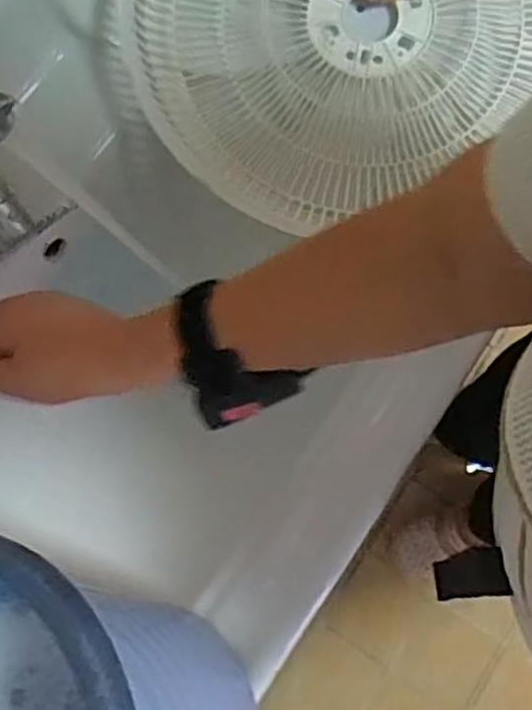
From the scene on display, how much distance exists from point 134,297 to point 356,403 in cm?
22.2

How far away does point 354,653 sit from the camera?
1.300m

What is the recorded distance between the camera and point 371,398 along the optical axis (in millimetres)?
592

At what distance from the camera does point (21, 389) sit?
458mm

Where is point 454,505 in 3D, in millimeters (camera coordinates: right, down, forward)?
(346, 272, 1331)

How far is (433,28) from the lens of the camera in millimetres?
559

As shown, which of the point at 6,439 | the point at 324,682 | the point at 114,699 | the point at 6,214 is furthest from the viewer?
the point at 324,682

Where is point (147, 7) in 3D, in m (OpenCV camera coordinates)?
(-0.094, -0.277, 0.568)

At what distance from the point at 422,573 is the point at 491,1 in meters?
0.982

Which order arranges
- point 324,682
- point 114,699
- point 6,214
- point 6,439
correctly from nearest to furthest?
point 114,699 < point 6,214 < point 6,439 < point 324,682

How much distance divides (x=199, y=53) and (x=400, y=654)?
108.0cm

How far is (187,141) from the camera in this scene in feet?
1.854

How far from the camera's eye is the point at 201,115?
23.16 inches

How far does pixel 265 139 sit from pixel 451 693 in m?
1.073

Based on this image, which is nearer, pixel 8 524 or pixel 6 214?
pixel 6 214

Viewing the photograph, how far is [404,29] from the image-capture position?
0.565m

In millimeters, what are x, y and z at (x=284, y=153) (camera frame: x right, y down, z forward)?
(15, -166, 587)

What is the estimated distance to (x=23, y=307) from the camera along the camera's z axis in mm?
461

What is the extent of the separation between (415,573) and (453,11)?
3.217ft

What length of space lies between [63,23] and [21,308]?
26.4 cm

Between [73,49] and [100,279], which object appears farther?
[100,279]

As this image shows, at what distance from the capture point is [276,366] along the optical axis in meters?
0.428

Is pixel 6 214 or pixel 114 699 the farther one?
pixel 6 214
